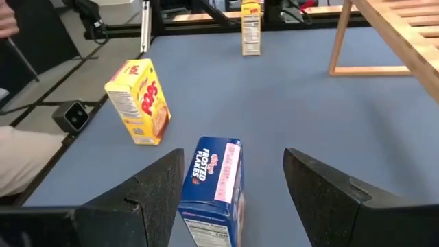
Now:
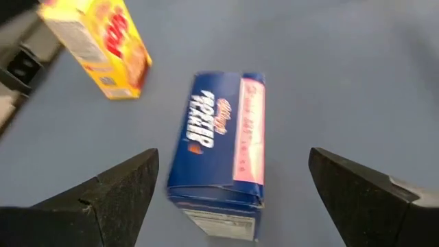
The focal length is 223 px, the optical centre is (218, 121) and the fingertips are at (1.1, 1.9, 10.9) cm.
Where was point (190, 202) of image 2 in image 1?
[189, 212]
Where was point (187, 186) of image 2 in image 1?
[188, 202]
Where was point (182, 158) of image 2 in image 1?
[188, 186]
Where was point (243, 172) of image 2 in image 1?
[220, 195]
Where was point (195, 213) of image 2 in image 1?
[192, 223]
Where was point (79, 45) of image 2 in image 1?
[124, 107]
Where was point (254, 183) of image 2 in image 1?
[226, 202]
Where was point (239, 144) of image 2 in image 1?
[219, 180]
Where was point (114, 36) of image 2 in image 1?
[148, 100]
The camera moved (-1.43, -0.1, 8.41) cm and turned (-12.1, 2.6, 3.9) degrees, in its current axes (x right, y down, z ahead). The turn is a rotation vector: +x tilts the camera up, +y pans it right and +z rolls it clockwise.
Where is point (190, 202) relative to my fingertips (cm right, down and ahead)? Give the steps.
Same point in image 1: (189, 212)
Lens distortion: small
With the camera's turn undone = (189, 212) rotated by (12.1, -2.6, -3.9) degrees = (185, 163)
Parallax in y = 163 - 202 = -39 px
Pixels from centre = 163 - 121 = 42 px
Depth = (focal length * move down - pixels from centre * move ahead) / parallax = (223 * (-0.1) - 42 * 8.41) / (-39) = (-22.3 - 353.22) / (-39) = -375.52 / (-39) = 9.6 cm
Right of the camera = (x - centre x) * depth / focal length = (190 - 218) * 9.6 / 223 = -1.2 cm
Down from the camera = (y - centre y) * depth / focal length = (202 - 121) * 9.6 / 223 = 3.5 cm
Offset = (right, down, depth) - fingertips = (-1.2, 3.5, 9.6) - (1.1, 1.9, 10.9) = (-2.3, 1.6, -1.3) cm
Between the fingers? maybe
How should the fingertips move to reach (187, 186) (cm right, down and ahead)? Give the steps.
Same point in image 1: (188, 202)
Lens distortion: small
With the camera's turn undone = (188, 202) rotated by (12.1, -2.6, -3.9) degrees = (183, 154)
Parallax in y = 154 - 186 = -32 px
Pixels from centre = 154 - 121 = 33 px
Depth = (focal length * move down - pixels from centre * move ahead) / parallax = (223 * (-0.1) - 33 * 8.41) / (-32) = (-22.3 - 277.53) / (-32) = -299.83 / (-32) = 9.4 cm
Right of the camera = (x - centre x) * depth / focal length = (187 - 218) * 9.4 / 223 = -1.3 cm
Down from the camera = (y - centre y) * depth / focal length = (186 - 121) * 9.4 / 223 = 2.7 cm
Offset = (right, down, depth) - fingertips = (-1.3, 2.7, 9.4) - (1.1, 1.9, 10.9) = (-2.4, 0.8, -1.5) cm
Between the fingers? maybe
